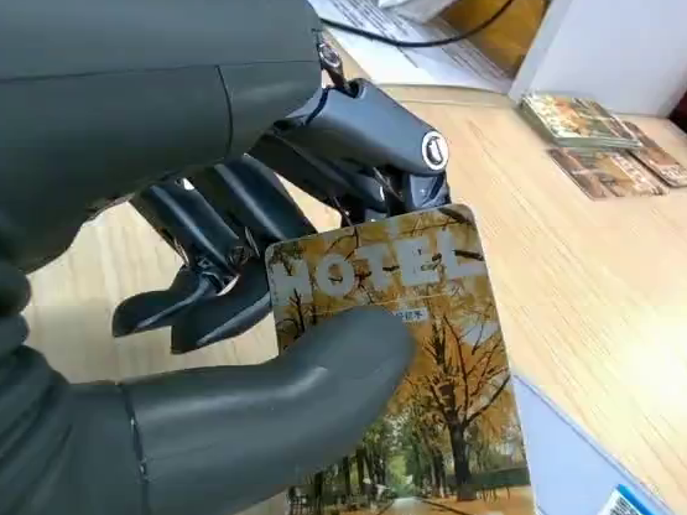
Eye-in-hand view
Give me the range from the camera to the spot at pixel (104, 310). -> about 0.166 meters
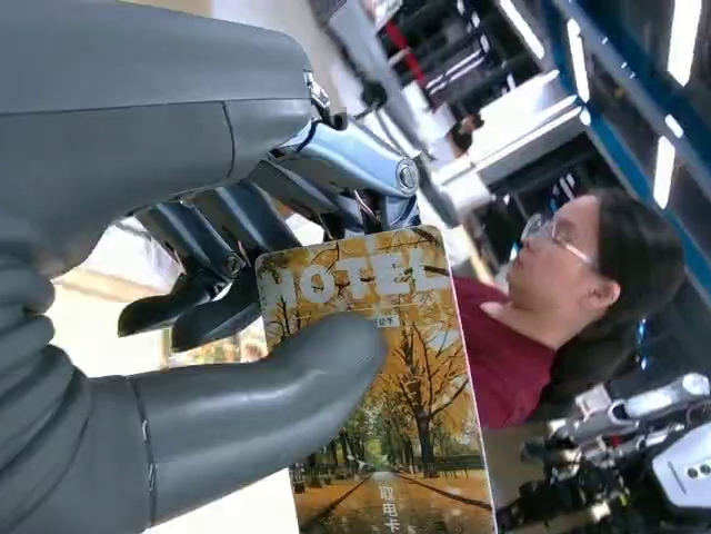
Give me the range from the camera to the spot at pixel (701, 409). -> about 1.240 meters
